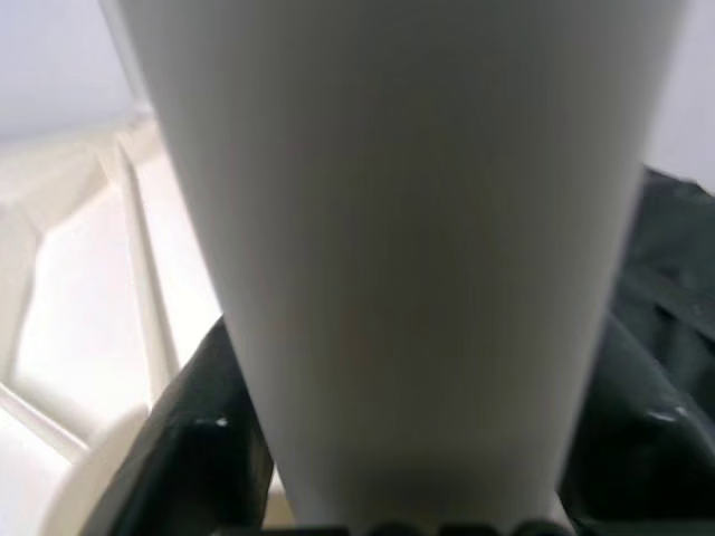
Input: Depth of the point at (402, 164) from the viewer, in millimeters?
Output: about 50 mm
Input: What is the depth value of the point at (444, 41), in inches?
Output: about 1.8 in
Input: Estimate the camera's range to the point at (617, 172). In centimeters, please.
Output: about 6.4 cm
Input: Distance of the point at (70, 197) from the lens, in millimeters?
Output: about 348 mm
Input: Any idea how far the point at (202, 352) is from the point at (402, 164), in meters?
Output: about 0.044 m
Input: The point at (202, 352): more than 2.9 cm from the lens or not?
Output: yes
